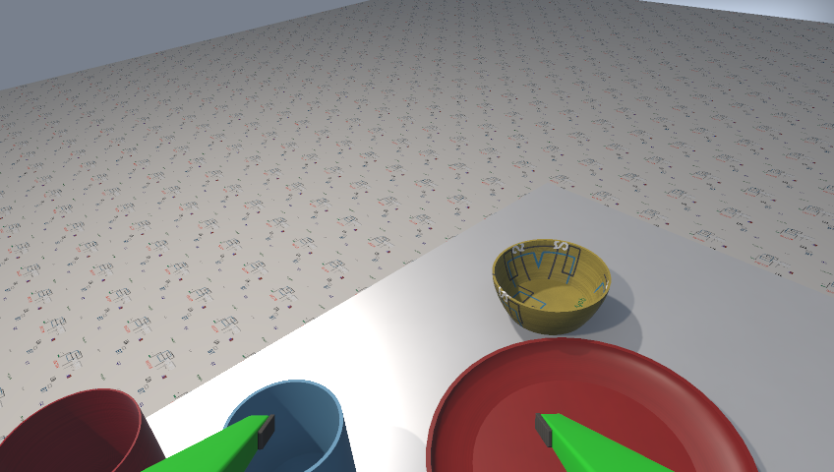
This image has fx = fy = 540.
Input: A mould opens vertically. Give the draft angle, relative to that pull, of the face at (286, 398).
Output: 0°
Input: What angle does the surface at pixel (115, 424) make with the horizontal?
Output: 89°
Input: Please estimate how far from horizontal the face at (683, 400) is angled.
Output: 29°
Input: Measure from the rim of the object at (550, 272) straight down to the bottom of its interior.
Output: 0.04 metres
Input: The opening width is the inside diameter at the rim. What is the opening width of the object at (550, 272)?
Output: 0.11 metres
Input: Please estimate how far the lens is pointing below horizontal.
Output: 35°
